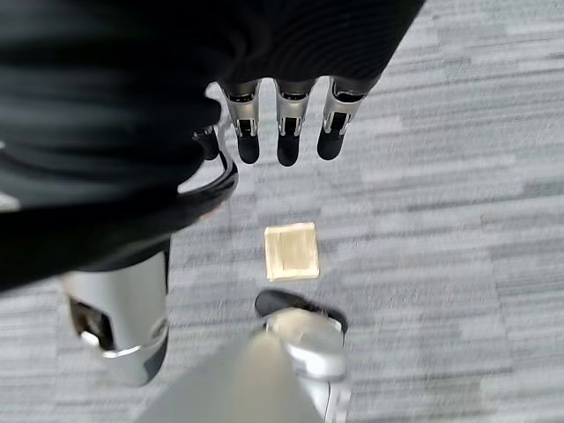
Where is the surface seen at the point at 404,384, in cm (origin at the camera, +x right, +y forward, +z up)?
(27.3, 56.5, -32.4)

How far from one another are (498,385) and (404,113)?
60.7 cm

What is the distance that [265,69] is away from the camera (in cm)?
7.3

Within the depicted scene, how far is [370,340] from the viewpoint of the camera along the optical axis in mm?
579

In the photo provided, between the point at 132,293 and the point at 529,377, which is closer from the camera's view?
the point at 132,293

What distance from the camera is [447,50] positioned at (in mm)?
669

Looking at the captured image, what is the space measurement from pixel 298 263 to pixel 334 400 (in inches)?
13.20

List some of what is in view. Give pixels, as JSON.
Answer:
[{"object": "small tan square", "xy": [292, 250]}]

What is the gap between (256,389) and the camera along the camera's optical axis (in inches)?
5.23

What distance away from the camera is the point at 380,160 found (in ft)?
2.077

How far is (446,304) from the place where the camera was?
57.6 centimetres

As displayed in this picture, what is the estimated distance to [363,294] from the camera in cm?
59.6

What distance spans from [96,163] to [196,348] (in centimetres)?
63.5

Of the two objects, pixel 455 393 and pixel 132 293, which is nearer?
pixel 132 293

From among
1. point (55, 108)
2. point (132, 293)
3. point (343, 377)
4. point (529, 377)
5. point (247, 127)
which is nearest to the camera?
point (55, 108)

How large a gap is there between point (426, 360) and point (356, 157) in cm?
45.4

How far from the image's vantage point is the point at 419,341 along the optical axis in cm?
57.3

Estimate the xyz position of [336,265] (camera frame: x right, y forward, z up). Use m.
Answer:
(0.147, 0.609, -0.090)
